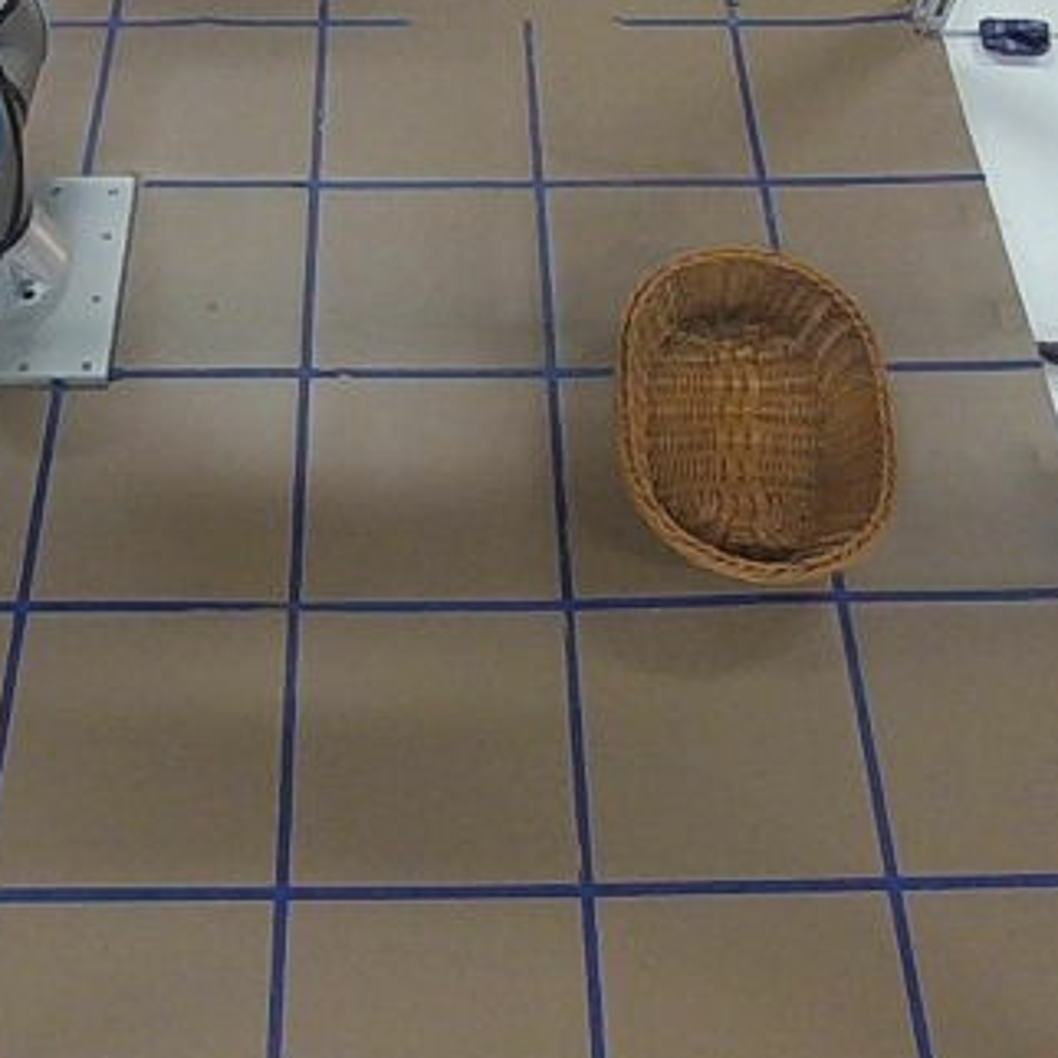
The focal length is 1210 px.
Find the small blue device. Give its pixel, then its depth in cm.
(1000, 37), 149.1 cm
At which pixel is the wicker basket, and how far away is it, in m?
(757, 409), 1.139 m
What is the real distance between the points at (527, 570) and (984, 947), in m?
0.46
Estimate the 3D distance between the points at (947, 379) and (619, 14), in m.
0.58
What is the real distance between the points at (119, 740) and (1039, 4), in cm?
141.3
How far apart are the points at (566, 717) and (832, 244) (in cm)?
58.3
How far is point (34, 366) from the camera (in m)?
1.18
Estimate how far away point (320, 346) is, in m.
1.20
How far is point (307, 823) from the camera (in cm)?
97.4
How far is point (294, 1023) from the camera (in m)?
0.90
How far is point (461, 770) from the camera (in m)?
0.99
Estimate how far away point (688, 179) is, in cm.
130.2
